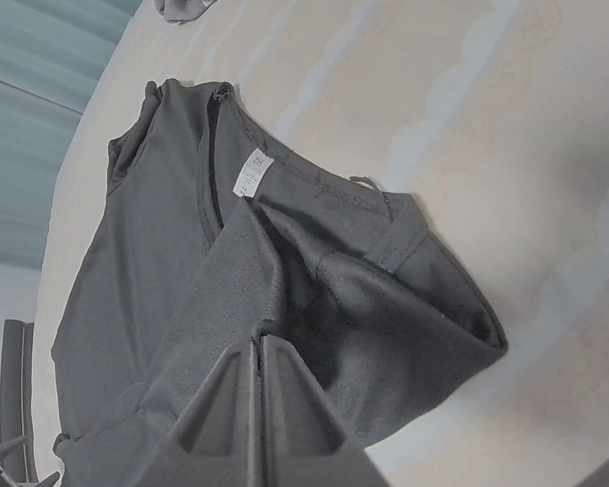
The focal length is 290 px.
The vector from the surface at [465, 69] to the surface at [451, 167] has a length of 4.3 cm.
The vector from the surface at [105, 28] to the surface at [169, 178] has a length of 139.4 cm.
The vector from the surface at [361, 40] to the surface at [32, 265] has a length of 280.4 cm.
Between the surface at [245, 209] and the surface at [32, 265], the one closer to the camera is the surface at [245, 209].
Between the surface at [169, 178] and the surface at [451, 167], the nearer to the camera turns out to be the surface at [451, 167].
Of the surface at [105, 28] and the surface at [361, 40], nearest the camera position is the surface at [361, 40].
